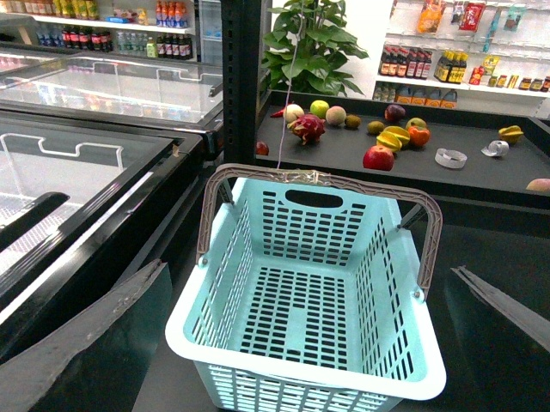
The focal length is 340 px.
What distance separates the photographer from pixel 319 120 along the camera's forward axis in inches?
51.17

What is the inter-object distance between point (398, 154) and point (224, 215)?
0.97 m

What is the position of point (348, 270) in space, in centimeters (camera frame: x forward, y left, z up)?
(72.1, -15.5, -12.7)

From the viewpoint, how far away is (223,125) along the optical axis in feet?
2.96

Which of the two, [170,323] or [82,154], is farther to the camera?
[82,154]

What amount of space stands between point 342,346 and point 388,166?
0.70 meters

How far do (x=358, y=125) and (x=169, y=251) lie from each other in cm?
110.1

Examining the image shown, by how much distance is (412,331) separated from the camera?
15.36 inches

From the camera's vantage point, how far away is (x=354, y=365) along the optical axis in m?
0.55

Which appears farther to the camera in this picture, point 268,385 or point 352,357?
point 352,357

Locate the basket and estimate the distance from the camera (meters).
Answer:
(304, 297), 0.668 meters

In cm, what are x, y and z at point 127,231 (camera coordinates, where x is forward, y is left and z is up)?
(59.0, 25.4, -3.6)

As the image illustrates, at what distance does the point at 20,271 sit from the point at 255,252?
403 millimetres

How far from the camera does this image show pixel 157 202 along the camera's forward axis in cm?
68.9

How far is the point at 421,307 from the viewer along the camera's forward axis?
40.2 cm

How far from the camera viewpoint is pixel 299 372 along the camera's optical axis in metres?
0.33

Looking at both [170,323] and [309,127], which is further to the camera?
[309,127]

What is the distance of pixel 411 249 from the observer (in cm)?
48.1
